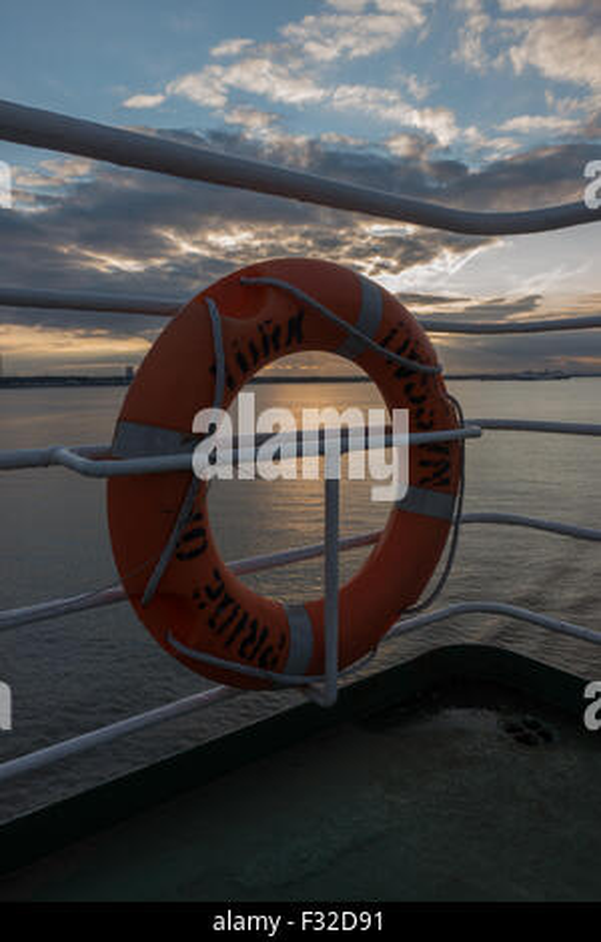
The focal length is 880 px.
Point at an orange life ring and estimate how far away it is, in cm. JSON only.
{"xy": [197, 560], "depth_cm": 142.0}
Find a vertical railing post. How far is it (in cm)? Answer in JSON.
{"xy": [331, 578], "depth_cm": 140.4}
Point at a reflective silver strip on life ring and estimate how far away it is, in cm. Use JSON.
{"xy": [365, 319], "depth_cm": 158.6}
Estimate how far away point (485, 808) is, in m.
1.525
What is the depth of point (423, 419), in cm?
169.0
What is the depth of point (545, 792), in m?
1.562
